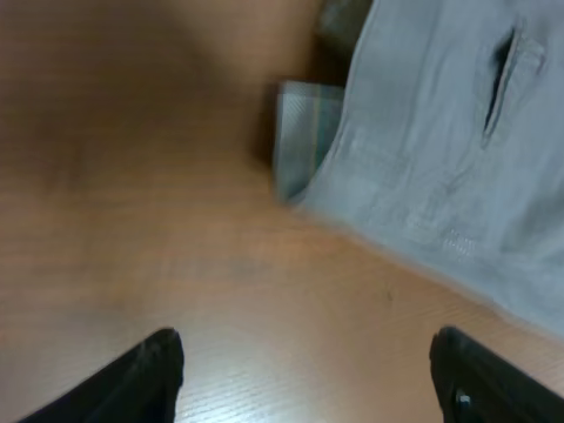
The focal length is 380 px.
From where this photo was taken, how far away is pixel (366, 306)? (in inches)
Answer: Its depth is about 9.3 inches.
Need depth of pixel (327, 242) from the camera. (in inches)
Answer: Roughly 9.1 inches.
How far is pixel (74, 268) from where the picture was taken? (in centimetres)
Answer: It's 19.0 centimetres away.
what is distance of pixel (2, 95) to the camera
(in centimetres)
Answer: Close to 18.6 centimetres.
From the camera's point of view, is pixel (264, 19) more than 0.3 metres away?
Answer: no
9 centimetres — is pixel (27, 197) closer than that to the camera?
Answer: no
